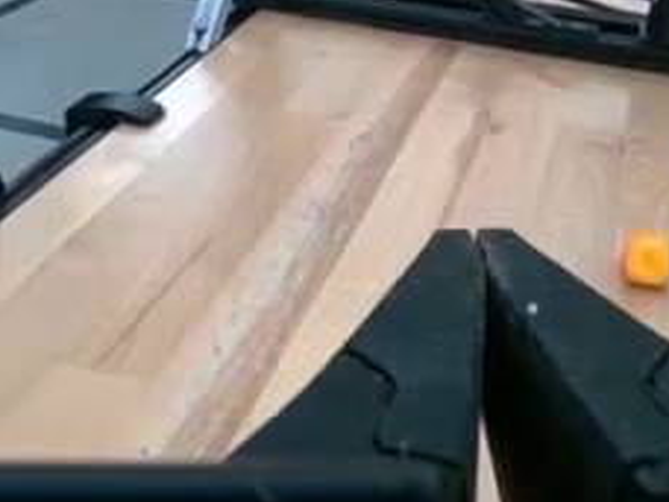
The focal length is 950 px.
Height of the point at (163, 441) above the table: 0.0 cm
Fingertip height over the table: 22.6 cm
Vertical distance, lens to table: 28.9 cm
